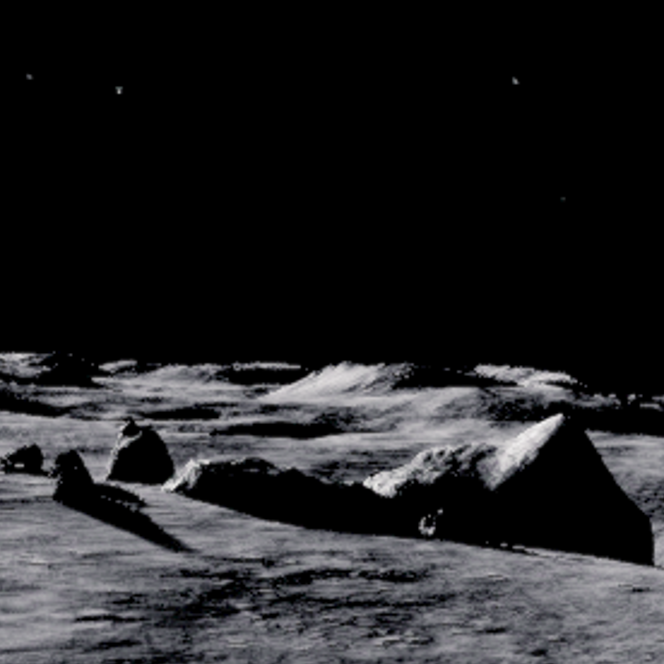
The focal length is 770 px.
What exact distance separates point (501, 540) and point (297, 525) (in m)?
10.8

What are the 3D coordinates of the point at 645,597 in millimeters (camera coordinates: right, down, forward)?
(9256, 8040, 22448)

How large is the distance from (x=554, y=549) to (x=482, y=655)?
1899cm

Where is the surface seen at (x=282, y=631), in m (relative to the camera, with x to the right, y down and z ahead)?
(-1.09, 6.73, 16.08)

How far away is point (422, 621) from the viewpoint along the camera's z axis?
17.8 m

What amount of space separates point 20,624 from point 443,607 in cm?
1050

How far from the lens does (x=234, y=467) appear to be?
3436 centimetres

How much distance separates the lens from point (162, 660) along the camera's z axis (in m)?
13.8

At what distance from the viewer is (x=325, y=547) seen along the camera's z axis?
24481 millimetres

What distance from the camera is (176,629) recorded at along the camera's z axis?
15492mm

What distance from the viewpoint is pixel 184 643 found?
14.7 m

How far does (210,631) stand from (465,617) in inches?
265

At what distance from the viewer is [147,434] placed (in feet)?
180

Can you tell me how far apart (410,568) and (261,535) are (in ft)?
17.4

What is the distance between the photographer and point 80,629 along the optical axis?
1486 cm

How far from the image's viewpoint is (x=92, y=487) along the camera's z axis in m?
26.7

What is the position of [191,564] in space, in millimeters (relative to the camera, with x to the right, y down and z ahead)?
(-3971, 6623, 20529)
